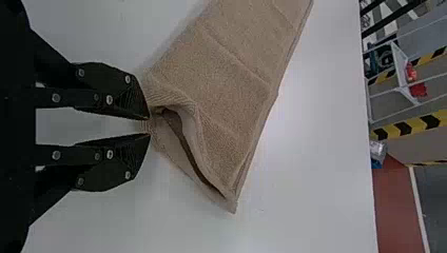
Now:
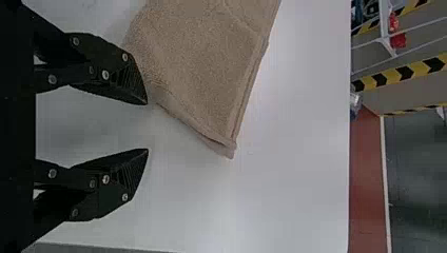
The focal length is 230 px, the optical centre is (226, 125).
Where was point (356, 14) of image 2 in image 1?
[371, 65]
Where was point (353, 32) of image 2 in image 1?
[370, 81]
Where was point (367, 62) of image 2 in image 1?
[387, 111]
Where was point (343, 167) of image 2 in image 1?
[365, 226]
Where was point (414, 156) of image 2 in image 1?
out of view
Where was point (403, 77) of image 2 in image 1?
[429, 126]
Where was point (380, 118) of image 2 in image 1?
[408, 168]
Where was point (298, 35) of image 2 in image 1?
[308, 85]
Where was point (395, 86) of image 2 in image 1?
[422, 135]
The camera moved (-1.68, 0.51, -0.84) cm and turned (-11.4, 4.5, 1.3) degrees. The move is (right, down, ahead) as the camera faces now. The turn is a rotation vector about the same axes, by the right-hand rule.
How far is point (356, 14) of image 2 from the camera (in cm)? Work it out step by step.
Match in image 1: (371, 65)
Lens distortion: small
Without the rotation = (371, 65) rotated by (11.4, -4.5, -1.3) degrees = (355, 14)
Disparity in x = 355 - 356 = -1 px, too small to triangulate
Depth ~ 246.8 cm
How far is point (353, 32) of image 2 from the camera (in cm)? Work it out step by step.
Match in image 1: (370, 81)
Lens distortion: small
Without the rotation = (370, 81) rotated by (11.4, -4.5, -1.3) degrees = (352, 31)
Disparity in x = 352 - 353 = -1 px, too small to triangulate
Depth ~ 243.2 cm
